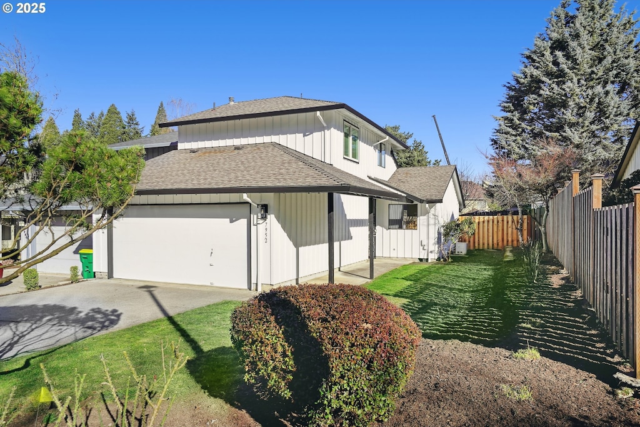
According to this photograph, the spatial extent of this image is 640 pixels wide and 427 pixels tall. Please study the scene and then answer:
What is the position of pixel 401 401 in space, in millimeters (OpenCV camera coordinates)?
(772, 1782, 3844)

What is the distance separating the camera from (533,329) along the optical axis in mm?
6152

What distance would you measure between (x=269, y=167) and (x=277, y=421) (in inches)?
324

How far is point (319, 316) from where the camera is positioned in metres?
3.49

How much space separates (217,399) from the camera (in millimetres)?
4227

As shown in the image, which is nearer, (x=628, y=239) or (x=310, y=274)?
(x=628, y=239)

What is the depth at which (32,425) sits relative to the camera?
3730 mm

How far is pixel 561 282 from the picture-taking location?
941 centimetres

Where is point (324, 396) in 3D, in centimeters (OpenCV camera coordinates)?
(4, 148, 328)

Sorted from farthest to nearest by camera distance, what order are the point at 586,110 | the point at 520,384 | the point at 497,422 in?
the point at 586,110, the point at 520,384, the point at 497,422

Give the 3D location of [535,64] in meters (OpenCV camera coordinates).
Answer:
(13.37, -9.21, 25.12)

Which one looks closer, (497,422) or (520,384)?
(497,422)

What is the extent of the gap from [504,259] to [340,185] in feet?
35.5

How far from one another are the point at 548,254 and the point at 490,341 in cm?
1165

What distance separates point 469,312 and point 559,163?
1709 centimetres

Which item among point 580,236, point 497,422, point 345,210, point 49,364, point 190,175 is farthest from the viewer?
point 345,210

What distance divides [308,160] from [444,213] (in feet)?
30.0

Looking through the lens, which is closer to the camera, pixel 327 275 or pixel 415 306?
pixel 415 306

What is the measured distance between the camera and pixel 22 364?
532 cm

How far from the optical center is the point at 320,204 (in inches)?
509

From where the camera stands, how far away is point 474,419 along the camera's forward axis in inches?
136

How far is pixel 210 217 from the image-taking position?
11117mm

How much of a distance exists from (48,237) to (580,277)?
15784 mm
